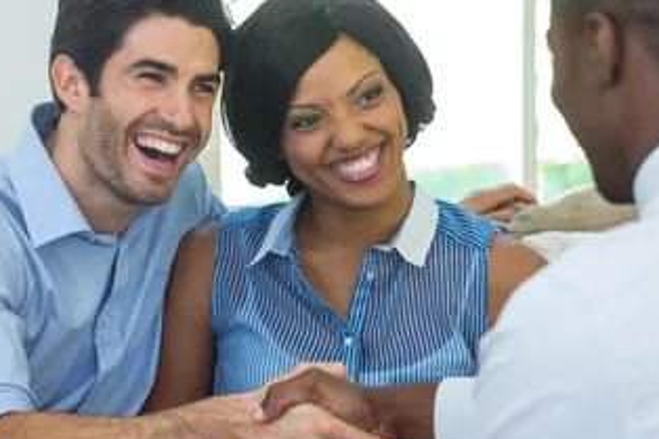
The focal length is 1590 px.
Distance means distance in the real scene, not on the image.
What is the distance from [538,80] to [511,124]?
11cm

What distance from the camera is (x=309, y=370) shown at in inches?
79.5

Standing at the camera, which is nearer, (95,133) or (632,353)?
(632,353)

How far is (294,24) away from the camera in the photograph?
2.20 meters

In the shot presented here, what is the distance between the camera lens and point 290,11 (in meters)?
2.22

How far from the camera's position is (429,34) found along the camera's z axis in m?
3.55

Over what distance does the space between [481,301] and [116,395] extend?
20.7 inches

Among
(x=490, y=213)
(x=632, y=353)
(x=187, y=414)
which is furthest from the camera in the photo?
(x=490, y=213)

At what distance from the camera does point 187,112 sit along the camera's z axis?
220 centimetres

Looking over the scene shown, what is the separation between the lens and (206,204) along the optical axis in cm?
244

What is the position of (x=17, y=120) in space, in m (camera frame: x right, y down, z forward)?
(-0.66, -0.21, 3.38)

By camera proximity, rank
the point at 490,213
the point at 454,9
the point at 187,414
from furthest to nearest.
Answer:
the point at 454,9, the point at 490,213, the point at 187,414

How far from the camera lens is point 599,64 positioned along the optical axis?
1.30 m

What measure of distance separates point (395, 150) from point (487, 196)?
54 centimetres

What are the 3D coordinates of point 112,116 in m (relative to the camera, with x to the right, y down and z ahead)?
(-0.30, -0.14, 2.20)

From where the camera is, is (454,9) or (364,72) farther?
(454,9)

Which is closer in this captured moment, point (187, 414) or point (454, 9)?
point (187, 414)

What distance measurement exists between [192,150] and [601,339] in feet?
3.85

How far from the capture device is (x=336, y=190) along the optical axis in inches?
86.6

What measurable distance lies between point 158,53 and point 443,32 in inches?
56.2

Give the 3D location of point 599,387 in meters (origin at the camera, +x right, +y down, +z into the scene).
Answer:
(0.19, 0.12, 1.14)

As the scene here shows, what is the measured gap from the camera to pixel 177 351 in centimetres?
225

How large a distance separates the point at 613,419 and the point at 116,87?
1216 millimetres
